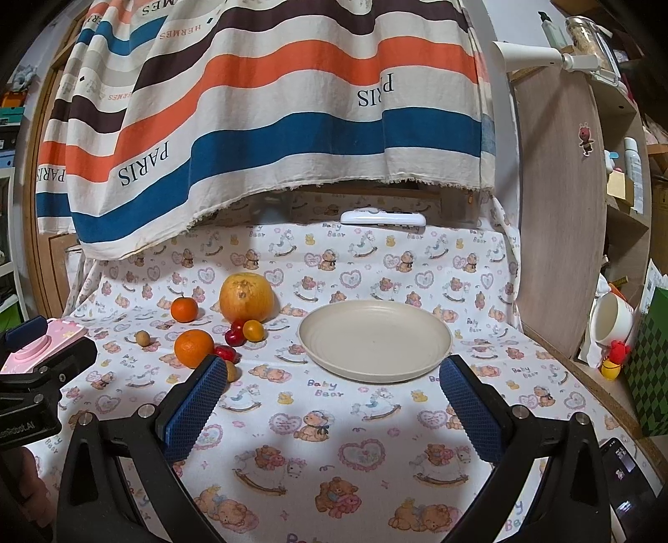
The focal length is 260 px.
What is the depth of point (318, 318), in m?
0.36
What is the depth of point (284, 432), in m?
0.19
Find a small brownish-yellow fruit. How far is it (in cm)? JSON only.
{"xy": [142, 338], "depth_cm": 28.5}
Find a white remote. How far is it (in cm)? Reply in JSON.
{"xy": [367, 215], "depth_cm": 40.4}
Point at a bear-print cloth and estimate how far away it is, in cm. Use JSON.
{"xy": [330, 459], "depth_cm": 16.3}
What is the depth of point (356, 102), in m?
0.38
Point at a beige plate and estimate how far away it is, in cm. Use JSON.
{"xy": [360, 340], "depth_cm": 33.3}
